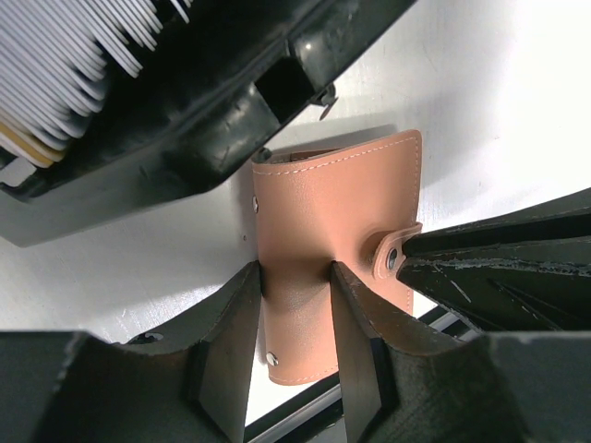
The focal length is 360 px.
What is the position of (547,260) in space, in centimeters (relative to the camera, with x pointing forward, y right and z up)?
(11.7, 8.1, -1.1)

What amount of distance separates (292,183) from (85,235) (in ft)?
0.23

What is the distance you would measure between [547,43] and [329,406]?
0.764ft

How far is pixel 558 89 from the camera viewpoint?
20.7 cm

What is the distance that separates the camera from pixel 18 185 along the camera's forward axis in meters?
0.06

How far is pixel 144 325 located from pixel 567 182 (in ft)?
0.92

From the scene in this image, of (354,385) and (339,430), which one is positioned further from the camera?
(339,430)

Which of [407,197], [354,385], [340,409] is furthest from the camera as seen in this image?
[340,409]

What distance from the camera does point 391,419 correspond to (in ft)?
0.21

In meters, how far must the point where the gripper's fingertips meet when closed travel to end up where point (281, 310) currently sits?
0.02

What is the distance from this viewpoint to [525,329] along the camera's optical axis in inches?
5.20

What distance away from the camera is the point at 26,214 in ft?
0.22

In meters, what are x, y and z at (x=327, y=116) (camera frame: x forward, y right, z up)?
(0.142, 0.011, 0.043)

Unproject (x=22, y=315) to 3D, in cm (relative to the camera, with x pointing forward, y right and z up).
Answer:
(11.4, -8.8, -2.8)

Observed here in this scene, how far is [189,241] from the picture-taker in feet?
0.44

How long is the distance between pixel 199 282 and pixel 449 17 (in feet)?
0.50

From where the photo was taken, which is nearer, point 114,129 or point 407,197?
point 114,129

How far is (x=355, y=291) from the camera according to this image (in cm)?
10.7

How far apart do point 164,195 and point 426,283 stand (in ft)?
0.41

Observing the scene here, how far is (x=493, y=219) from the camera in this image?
144mm

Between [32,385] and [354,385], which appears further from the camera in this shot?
[354,385]

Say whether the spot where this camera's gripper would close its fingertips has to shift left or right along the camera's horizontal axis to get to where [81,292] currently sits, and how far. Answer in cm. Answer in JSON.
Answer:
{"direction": "left", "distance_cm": 7.1}

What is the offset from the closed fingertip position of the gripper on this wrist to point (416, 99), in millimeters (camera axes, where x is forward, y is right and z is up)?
(11, 54, 74)

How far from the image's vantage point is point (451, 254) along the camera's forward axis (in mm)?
142

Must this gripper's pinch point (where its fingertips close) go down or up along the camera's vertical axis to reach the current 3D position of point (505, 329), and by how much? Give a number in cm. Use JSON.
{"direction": "down", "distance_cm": 2.2}

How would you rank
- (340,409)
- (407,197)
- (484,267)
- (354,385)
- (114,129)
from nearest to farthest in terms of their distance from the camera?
1. (114,129)
2. (354,385)
3. (484,267)
4. (407,197)
5. (340,409)

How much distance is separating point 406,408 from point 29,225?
0.08m
